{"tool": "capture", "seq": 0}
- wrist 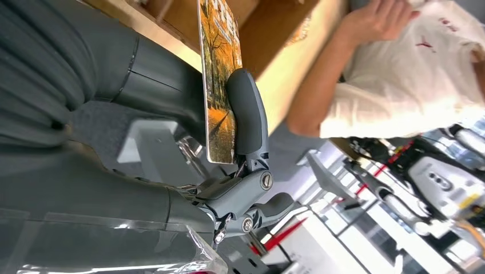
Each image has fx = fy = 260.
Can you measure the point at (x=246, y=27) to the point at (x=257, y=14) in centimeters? 2.0
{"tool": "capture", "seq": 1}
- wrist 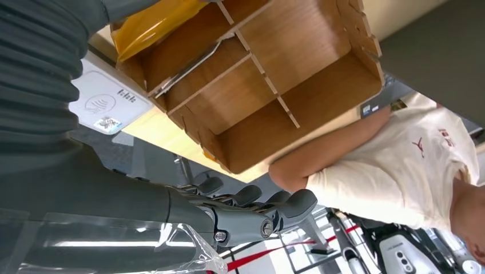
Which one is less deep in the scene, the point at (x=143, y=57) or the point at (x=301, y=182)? point at (x=143, y=57)
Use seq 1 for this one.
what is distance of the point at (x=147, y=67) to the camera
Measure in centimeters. 25.1
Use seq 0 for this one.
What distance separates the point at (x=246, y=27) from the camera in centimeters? 30.8
